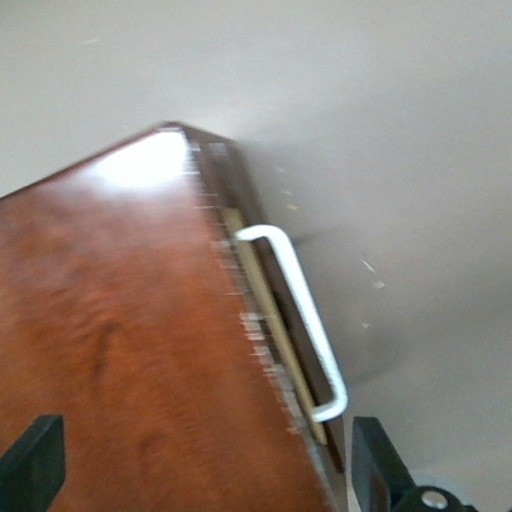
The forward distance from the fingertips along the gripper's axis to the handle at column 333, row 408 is 21.5 cm.
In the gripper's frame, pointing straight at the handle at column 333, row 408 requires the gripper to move down.
